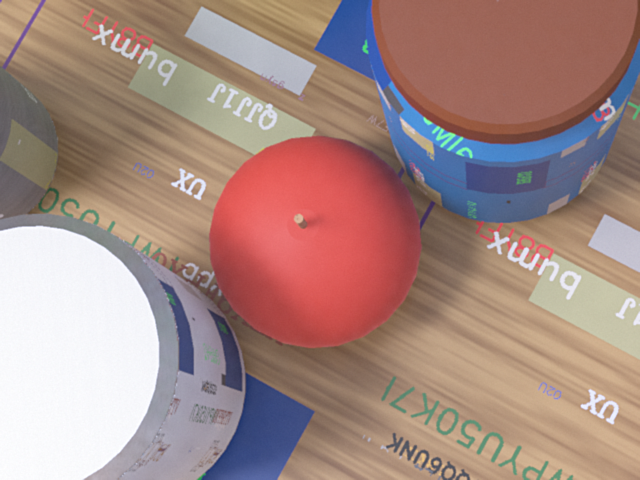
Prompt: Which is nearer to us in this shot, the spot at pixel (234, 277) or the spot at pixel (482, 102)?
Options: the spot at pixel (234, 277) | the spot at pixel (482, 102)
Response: the spot at pixel (482, 102)

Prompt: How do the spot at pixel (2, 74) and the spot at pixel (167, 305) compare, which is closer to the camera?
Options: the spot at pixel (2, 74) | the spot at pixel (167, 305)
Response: the spot at pixel (167, 305)

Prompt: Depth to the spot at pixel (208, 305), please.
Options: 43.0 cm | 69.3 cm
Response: 43.0 cm

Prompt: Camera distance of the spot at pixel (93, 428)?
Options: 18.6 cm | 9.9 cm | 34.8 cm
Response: 34.8 cm

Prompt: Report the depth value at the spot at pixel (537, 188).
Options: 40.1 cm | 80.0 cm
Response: 40.1 cm

